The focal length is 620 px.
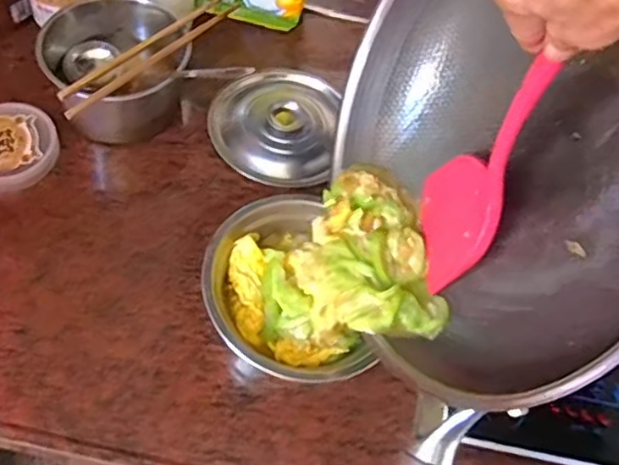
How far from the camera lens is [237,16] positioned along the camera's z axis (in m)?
0.77

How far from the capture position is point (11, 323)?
1.710ft

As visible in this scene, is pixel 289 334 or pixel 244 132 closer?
pixel 289 334

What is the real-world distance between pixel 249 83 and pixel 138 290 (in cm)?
27.3

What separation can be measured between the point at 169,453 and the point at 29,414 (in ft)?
0.39

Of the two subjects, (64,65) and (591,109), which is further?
(64,65)

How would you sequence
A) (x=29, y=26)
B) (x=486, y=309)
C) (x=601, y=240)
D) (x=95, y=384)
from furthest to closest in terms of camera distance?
(x=29, y=26)
(x=95, y=384)
(x=486, y=309)
(x=601, y=240)

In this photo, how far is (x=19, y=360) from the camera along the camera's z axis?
1.659ft

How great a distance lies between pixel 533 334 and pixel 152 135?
0.42m

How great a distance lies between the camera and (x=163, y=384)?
519 millimetres

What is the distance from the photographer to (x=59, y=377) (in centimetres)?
50.4

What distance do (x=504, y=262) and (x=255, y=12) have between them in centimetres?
47.7

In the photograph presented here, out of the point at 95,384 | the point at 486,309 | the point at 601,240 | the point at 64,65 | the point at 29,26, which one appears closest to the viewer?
the point at 601,240

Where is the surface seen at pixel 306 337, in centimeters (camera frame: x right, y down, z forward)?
(-0.4, 8.7, 53.2)

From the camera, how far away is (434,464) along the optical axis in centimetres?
37.5

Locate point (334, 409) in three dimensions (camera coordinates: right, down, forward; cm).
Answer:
(1.9, 14.9, 54.5)

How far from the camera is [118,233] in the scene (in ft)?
1.91

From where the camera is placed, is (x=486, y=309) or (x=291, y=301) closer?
(x=486, y=309)

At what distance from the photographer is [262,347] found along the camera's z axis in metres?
0.54

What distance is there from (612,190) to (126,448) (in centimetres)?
39.5

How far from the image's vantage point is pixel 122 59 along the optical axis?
59.6cm

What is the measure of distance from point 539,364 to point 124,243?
36.8cm

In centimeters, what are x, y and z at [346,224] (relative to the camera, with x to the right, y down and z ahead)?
(2.9, -0.8, 51.4)
